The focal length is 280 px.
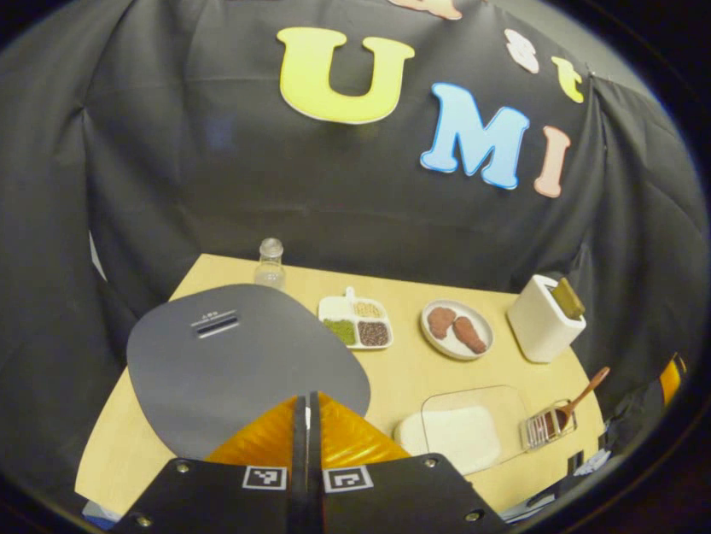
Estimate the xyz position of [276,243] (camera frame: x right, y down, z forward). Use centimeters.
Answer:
(-14.2, -4.8, 47.4)

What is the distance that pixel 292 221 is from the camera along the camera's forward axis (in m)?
0.71

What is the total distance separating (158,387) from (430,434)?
1.333 ft

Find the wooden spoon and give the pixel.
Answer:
(581,396)

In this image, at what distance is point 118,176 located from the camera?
48.0 centimetres

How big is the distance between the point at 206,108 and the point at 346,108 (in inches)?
13.50

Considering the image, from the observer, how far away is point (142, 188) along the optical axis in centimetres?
53.1

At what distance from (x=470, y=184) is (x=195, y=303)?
79.7cm

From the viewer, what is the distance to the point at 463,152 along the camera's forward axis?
2.233 ft

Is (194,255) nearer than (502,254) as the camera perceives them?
Yes

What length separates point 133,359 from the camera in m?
0.19

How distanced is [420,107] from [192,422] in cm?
83.1

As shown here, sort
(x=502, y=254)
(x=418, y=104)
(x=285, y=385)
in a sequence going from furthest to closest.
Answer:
(x=502, y=254), (x=418, y=104), (x=285, y=385)

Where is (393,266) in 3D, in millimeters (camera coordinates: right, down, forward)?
(123, -3, 881)

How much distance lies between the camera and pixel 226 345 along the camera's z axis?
0.25 metres

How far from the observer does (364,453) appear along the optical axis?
0.267 ft

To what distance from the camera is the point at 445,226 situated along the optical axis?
829 mm

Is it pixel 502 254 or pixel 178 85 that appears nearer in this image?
pixel 178 85
